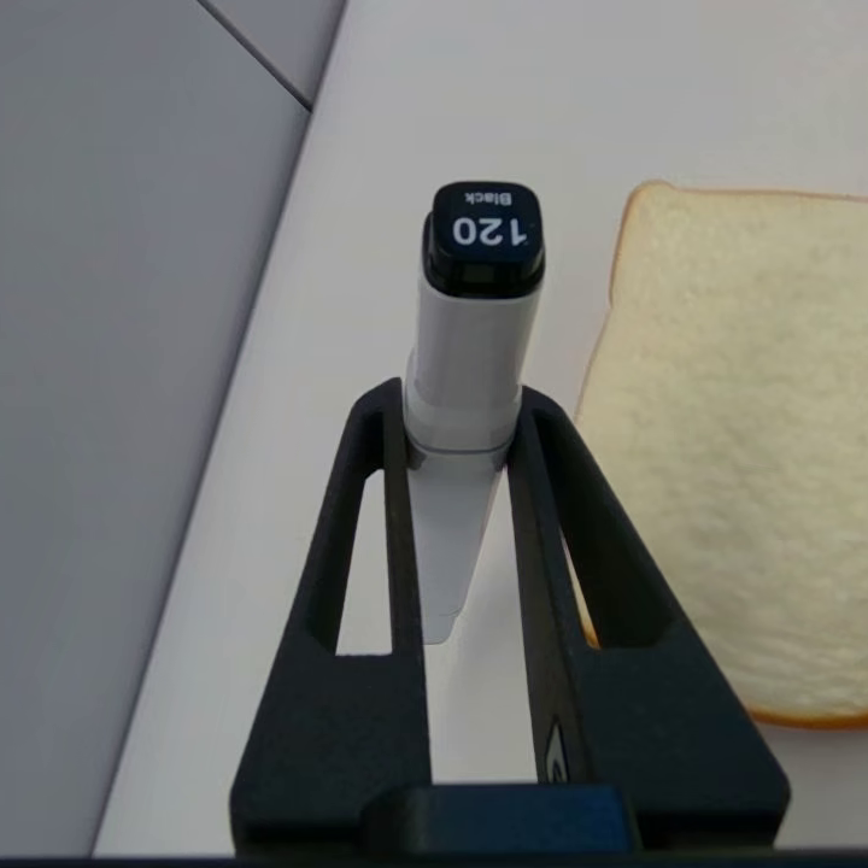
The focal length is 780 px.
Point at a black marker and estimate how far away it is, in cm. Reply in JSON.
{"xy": [473, 315], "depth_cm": 9.8}
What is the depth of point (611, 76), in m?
0.275
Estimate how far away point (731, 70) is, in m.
0.251
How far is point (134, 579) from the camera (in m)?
0.316
